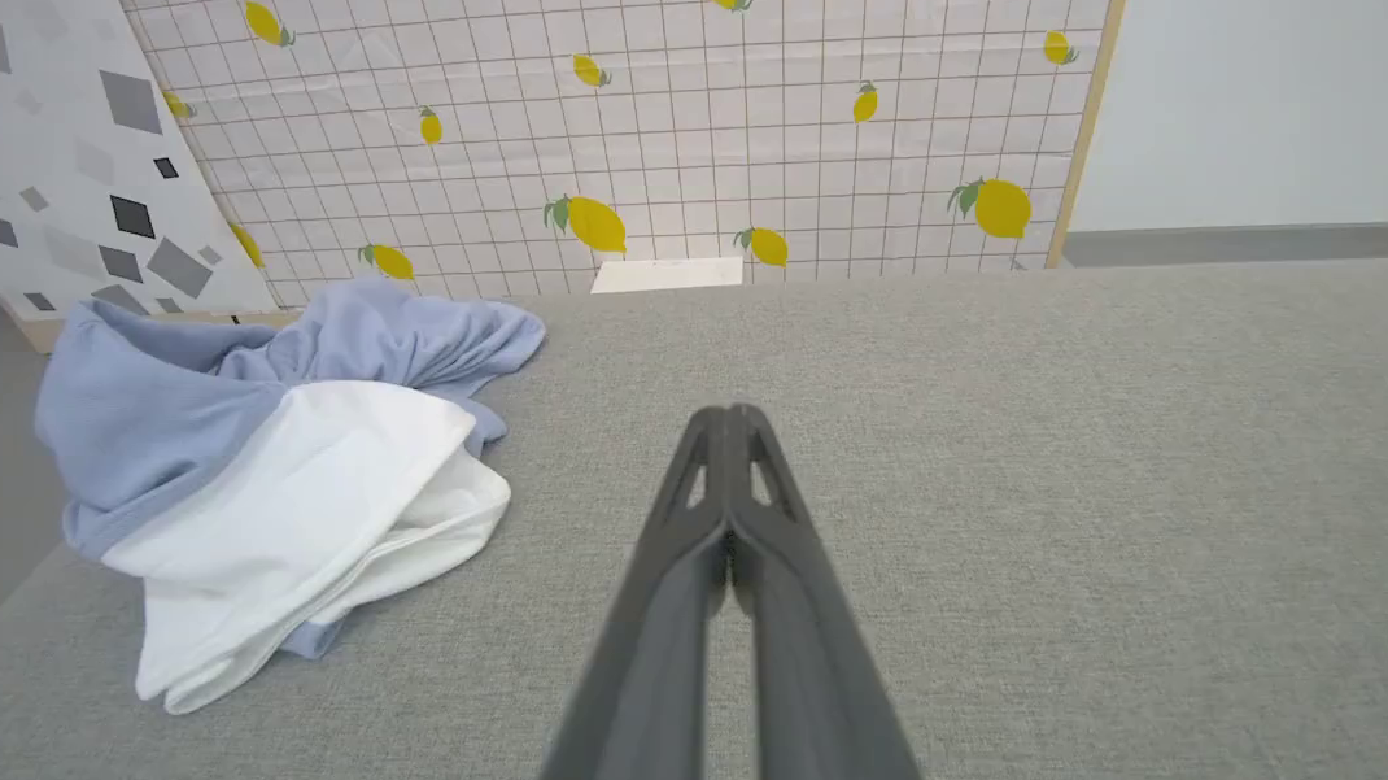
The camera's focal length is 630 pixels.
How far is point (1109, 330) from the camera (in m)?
0.361
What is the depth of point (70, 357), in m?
0.207
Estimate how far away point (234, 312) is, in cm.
103.8
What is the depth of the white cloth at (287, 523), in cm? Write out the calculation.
Physical size: about 7.2 cm
Edges: (245, 447), (339, 617)
Apparent size = sqrt((339 - 245)^2 + (617 - 447)^2) = 194 px
Depth = focal length * physical size / apparent size = 630 * 7.2 / 194 = 23.4 cm
